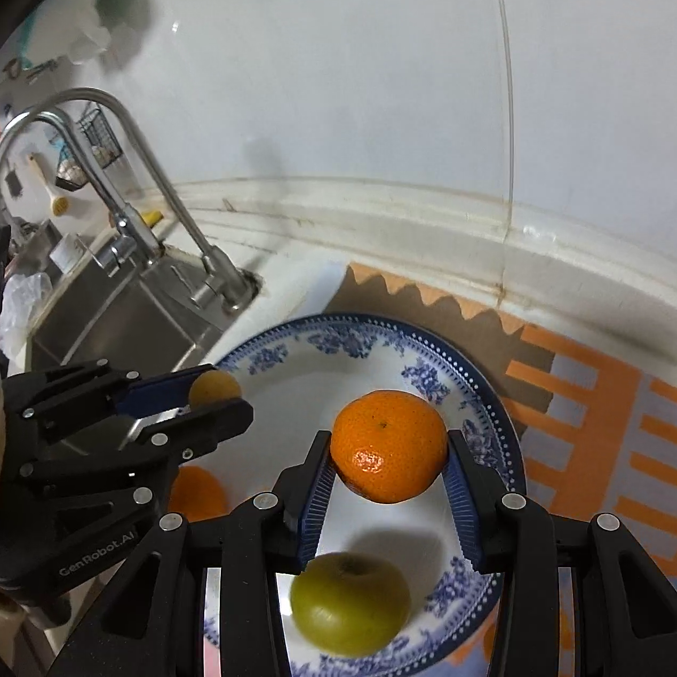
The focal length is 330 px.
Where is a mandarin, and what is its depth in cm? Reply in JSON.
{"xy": [388, 445], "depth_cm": 9.8}
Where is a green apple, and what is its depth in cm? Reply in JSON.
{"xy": [350, 603], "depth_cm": 8.9}
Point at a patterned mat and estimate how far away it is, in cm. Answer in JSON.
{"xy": [624, 411], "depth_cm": 14.6}
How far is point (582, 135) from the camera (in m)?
0.112
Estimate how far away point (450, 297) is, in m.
0.207
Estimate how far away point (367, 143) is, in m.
0.188
